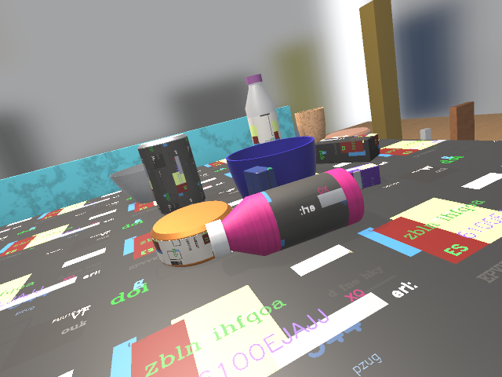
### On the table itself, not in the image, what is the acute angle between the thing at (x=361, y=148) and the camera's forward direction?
44°.

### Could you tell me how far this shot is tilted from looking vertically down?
74°.

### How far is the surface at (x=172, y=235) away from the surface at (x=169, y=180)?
163 millimeters.

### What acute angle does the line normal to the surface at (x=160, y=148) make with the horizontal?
1°.

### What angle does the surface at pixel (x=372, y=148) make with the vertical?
1°.

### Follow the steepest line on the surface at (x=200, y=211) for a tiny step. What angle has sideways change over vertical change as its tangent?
90°.

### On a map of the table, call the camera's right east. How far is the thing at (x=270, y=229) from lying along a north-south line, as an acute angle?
78°.

